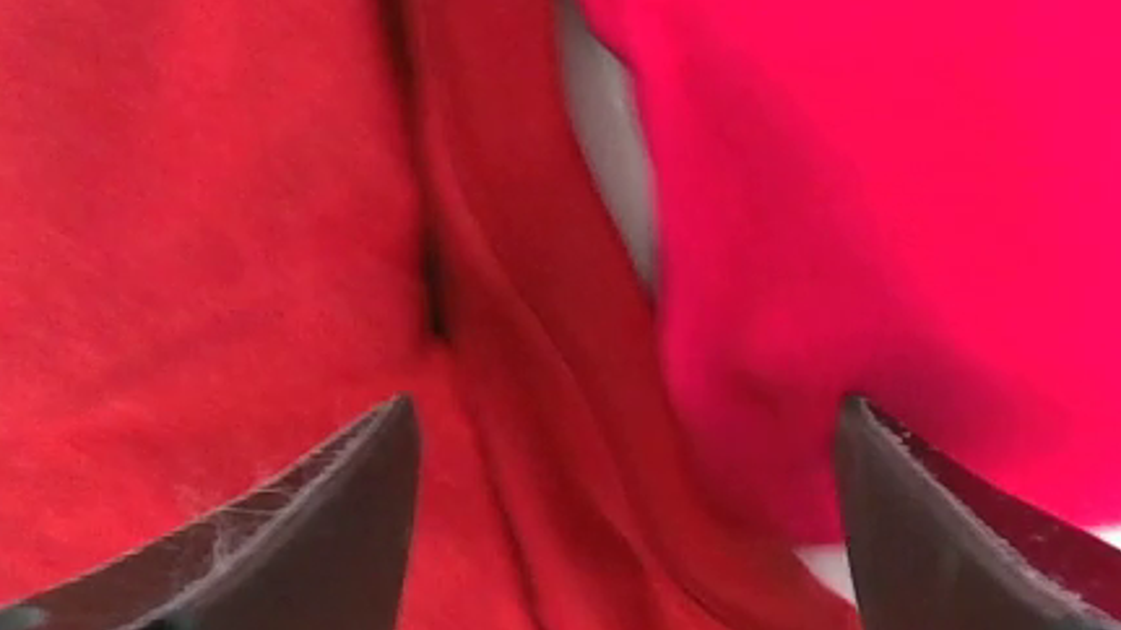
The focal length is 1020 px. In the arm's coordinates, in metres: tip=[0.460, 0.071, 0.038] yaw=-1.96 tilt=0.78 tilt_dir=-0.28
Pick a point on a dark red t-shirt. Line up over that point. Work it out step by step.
Dark red t-shirt: pixel (123, 235)
Spot straight below the gripper: (634, 411)
Gap right in the image ≈ -0.087 m
Gap up in the image ≈ 0.028 m
Image right, in the arm's axes = (cos(yaw), sin(yaw)) = (cos(-1.96), sin(-1.96)) = (-0.379, -0.925)
Image up, in the arm's axes = (-sin(yaw), cos(yaw)) = (0.925, -0.379)
Move = gap right × image right + gap up × image up = -0.087 × (-0.379, -0.925) + 0.028 × (0.925, -0.379) = (0.059, 0.070) m
Target = tip + move = (0.460, 0.071) + (0.059, 0.070) = (0.519, 0.141) m
Distance to move = √(0.059² + 0.070²) = 0.092 m
Lined up before the move (within 0.02 m)? 0.092 ≥ 0.02, so no
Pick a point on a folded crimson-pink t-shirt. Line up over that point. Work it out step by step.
Folded crimson-pink t-shirt: pixel (1033, 53)
Spot straight below the gripper: (634, 411)
Gap right in the image ≈ 0.060 m
Gap up in the image ≈ 0.055 m
Image right, in the arm's axes = (cos(yaw), sin(yaw)) = (cos(-1.96), sin(-1.96)) = (-0.379, -0.925)
Image up, in the arm's axes = (-sin(yaw), cos(yaw)) = (0.925, -0.379)
Move = gap right × image right + gap up × image up = 0.060 × (-0.379, -0.925) + 0.055 × (0.925, -0.379) = (0.028, -0.076) m
Target = tip + move = (0.460, 0.071) + (0.028, -0.076) = (0.488, -0.005) m
Distance to move = √(0.028² + (-0.076)²) = 0.081 m
Lined up before the move (within 0.02 m)? 0.081 ≥ 0.02, so no
